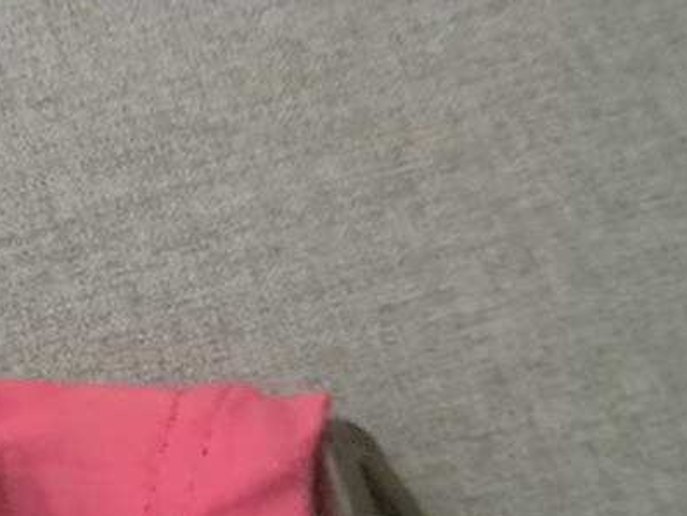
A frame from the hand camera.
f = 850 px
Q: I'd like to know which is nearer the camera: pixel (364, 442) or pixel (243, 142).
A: The closer one is pixel (364, 442).
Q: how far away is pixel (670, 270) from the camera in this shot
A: Somewhere near 0.125 m.
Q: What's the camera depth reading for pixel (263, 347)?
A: Pixel (263, 347) sits about 0.115 m away.
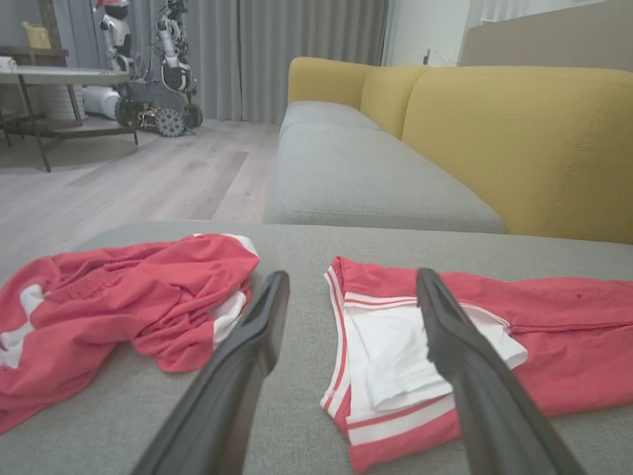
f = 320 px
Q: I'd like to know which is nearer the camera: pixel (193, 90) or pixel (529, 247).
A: The closer one is pixel (529, 247).
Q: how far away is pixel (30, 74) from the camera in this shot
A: Somewhere near 1.561 m.
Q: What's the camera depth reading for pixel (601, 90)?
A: Pixel (601, 90) sits about 0.582 m away.
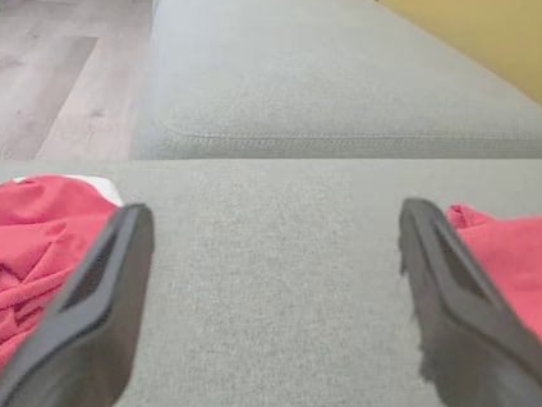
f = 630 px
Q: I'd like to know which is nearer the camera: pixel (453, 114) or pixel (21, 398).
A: The closer one is pixel (21, 398).
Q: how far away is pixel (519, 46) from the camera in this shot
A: Somewhere near 0.993 m.
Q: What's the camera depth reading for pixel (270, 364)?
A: Pixel (270, 364) sits about 0.320 m away.
